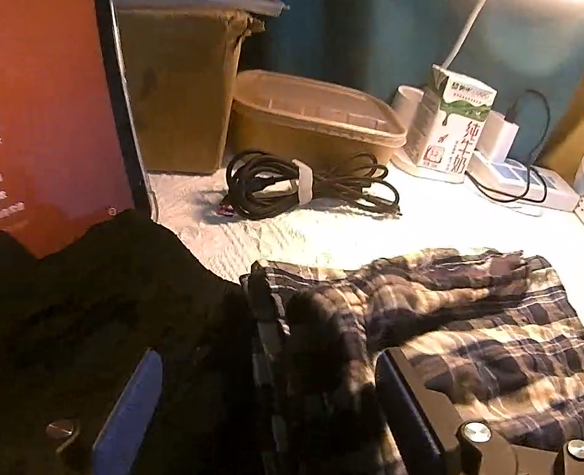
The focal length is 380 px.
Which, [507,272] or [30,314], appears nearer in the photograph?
[30,314]

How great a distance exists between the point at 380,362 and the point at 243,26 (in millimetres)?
228

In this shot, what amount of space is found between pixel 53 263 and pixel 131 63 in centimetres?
15.3

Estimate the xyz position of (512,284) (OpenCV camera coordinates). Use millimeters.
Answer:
(136, 27, 203)

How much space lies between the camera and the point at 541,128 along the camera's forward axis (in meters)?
0.403

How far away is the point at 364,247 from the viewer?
0.278 metres

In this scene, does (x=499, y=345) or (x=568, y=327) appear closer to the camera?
(x=499, y=345)

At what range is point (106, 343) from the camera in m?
0.144

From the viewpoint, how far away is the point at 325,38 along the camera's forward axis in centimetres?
37.2

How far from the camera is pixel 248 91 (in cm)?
31.7

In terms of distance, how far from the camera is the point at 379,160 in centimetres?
32.6

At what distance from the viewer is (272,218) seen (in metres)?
0.279

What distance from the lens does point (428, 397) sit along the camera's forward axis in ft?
0.278

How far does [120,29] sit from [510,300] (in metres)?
0.307

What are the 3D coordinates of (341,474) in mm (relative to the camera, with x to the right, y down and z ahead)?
(17, 74, 100)

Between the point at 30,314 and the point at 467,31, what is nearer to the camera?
the point at 30,314

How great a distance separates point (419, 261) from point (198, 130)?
7.46 inches

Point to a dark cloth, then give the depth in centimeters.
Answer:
(56,319), 14.0 centimeters
